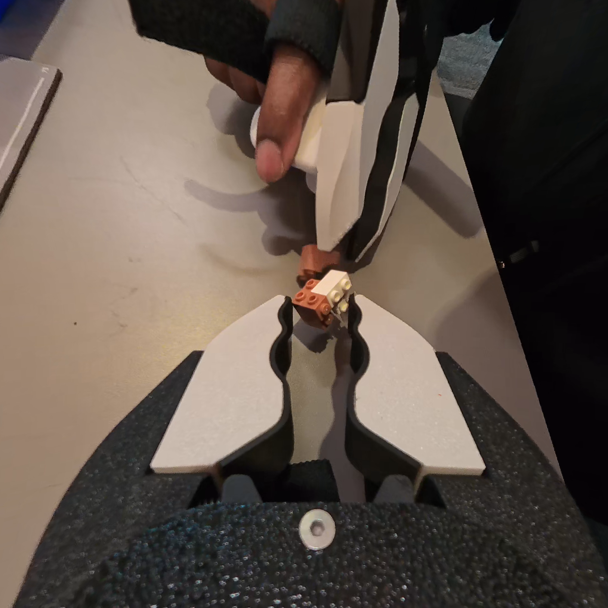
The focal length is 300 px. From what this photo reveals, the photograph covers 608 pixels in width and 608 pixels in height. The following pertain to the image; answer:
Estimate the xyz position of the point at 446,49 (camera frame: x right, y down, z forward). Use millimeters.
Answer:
(865, -1512, 1863)

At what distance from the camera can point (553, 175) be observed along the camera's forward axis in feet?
0.595

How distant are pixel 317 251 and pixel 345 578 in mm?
133

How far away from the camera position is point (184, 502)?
5.5cm

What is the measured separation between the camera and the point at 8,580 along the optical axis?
10.5 cm

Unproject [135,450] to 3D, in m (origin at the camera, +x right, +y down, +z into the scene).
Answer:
(-0.036, 0.032, 0.065)

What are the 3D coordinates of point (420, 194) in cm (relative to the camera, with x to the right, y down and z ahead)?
(8.5, -7.7, 21.7)

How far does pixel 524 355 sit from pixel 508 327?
2.0 centimetres

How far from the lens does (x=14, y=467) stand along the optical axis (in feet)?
0.389

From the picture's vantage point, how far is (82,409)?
13.0cm

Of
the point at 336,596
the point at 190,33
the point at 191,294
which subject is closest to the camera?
the point at 336,596

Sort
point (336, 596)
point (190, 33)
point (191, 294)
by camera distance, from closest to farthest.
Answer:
point (336, 596) < point (190, 33) < point (191, 294)

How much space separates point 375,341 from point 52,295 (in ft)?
0.484

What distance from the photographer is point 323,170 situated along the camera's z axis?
4.96 inches

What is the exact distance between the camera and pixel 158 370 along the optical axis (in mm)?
141

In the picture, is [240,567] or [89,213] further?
[89,213]

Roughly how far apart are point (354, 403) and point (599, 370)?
0.573 ft

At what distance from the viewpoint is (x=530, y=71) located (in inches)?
7.98

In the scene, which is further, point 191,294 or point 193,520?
point 191,294

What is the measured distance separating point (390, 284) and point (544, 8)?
20.6 cm

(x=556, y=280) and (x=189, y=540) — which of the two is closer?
(x=189, y=540)

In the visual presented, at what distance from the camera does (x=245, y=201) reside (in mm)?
186

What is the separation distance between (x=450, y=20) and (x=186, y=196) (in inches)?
11.45
